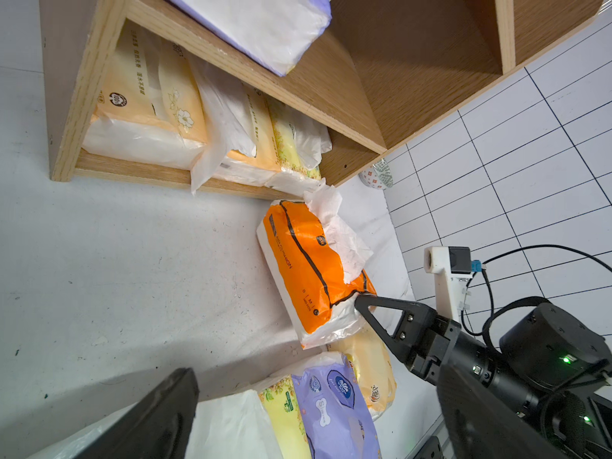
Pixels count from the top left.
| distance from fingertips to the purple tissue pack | 21.3 cm |
